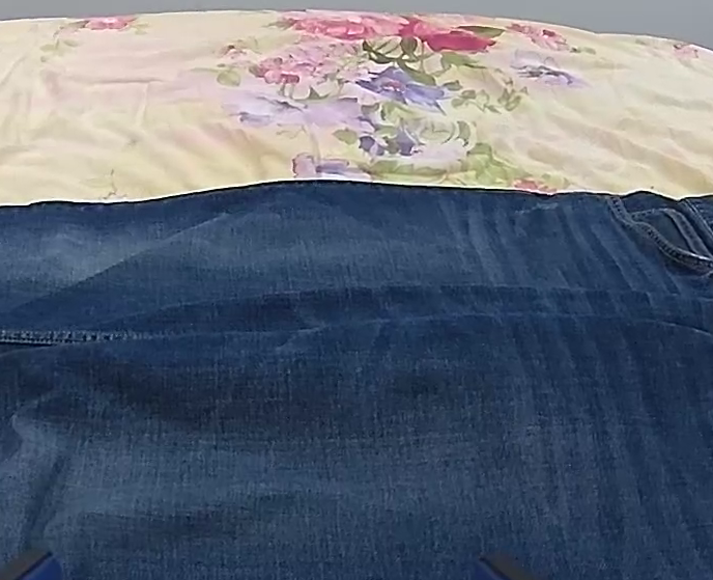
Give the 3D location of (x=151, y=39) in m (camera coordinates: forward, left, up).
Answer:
(0.885, 0.239, 0.307)

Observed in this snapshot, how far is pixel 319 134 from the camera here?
2.231 feet

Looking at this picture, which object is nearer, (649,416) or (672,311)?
(649,416)

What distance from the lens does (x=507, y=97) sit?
78.3 centimetres

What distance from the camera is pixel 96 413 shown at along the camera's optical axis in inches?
14.07

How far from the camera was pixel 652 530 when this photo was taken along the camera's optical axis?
1.086 ft

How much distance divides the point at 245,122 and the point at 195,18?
37.1 centimetres

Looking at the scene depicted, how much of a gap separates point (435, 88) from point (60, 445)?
0.58 m

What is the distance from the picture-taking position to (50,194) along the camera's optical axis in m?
0.58

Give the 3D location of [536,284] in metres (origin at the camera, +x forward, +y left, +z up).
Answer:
(0.500, -0.118, 0.005)

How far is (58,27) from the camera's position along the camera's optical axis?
942mm

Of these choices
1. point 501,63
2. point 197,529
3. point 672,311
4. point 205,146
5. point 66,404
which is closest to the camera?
point 197,529

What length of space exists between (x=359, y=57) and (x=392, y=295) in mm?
466

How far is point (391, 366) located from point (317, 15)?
72.9 cm

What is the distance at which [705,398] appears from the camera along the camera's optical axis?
38.9 centimetres

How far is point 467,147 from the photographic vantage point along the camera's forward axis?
2.223ft

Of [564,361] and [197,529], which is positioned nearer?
[197,529]

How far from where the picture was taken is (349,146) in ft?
2.18

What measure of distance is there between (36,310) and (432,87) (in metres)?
0.49

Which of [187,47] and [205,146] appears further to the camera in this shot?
[187,47]

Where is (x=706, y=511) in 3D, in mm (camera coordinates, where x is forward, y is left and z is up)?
(338, -172, -101)

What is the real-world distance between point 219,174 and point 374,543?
375mm

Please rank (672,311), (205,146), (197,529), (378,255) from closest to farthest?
(197,529) → (672,311) → (378,255) → (205,146)
